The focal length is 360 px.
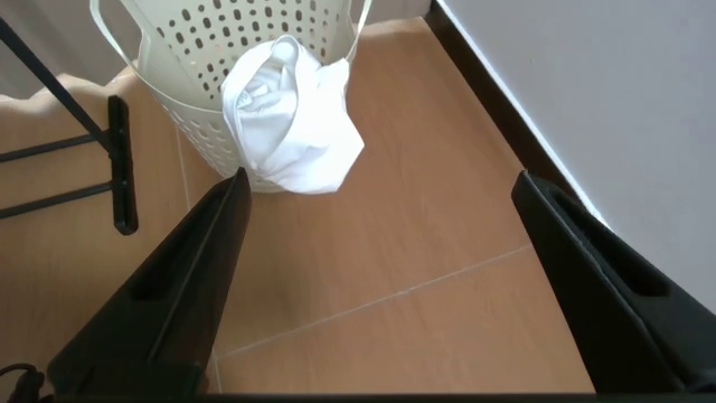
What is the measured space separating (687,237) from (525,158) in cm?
38.8

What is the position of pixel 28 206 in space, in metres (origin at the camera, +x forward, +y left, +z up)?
(0.820, 0.742, -0.011)

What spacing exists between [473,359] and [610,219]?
1.330 ft

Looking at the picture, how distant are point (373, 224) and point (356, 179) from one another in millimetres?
127

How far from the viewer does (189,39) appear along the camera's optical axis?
0.782 meters

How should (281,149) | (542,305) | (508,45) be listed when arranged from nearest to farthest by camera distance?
(281,149)
(542,305)
(508,45)

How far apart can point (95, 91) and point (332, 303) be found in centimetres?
88.1

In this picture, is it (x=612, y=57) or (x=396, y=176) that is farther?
(x=396, y=176)

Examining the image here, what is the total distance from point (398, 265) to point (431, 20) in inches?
33.18

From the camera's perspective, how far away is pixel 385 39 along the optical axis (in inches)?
46.45

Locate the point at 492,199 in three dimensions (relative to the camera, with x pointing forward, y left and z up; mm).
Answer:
(897, -335, 5)

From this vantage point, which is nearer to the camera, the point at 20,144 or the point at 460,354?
the point at 460,354

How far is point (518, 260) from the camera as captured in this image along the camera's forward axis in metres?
0.823

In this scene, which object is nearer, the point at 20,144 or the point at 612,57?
the point at 612,57

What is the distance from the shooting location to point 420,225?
85.4cm

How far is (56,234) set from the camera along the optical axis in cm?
80.4

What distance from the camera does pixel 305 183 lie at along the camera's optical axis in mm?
607

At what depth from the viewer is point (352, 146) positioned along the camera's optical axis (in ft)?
1.958

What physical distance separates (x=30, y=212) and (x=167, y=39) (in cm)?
51.1

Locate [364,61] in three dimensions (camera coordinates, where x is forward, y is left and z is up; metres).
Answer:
(1.119, -0.024, 0.431)

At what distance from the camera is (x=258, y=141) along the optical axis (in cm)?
56.0

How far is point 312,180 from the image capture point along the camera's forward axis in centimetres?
61.1

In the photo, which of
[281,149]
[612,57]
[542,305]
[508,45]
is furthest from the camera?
[508,45]
